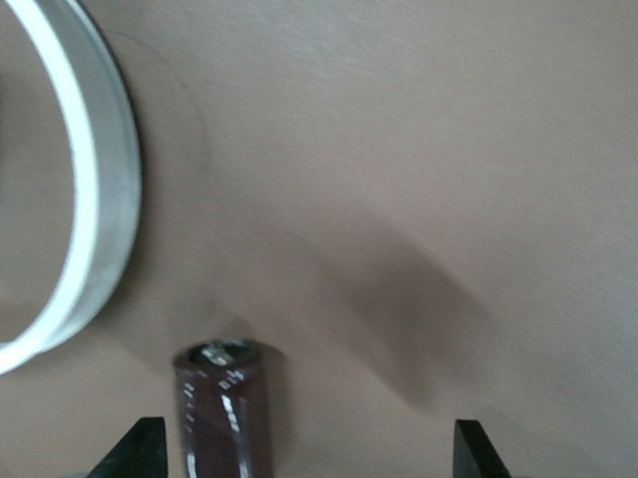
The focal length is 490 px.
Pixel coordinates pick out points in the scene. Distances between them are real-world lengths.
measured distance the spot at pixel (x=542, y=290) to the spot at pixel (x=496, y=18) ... 81 mm.
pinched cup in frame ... No.
